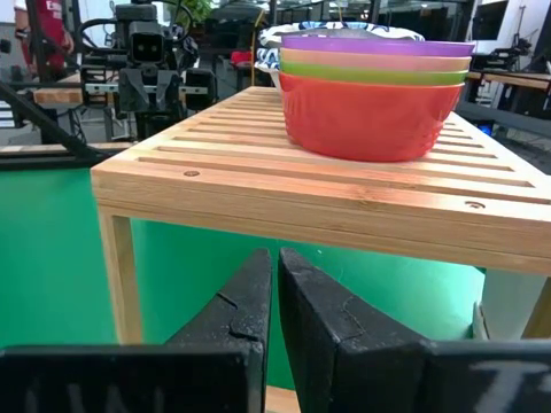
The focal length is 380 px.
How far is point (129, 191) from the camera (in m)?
0.195
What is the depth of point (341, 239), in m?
0.177
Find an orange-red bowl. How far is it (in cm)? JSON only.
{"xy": [354, 121], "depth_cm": 20.2}
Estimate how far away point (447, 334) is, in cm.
32.4
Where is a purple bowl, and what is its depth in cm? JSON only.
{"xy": [371, 46], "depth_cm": 18.7}
